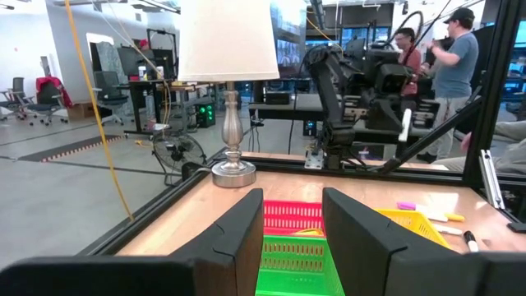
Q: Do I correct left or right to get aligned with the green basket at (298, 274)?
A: right
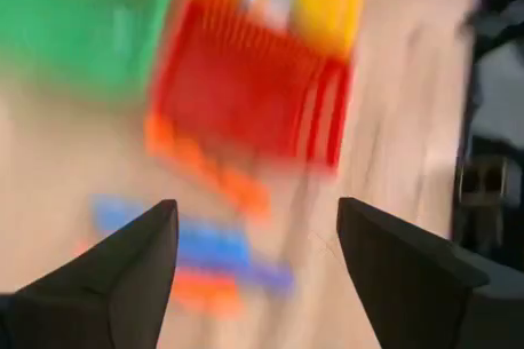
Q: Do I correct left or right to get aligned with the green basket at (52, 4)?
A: left
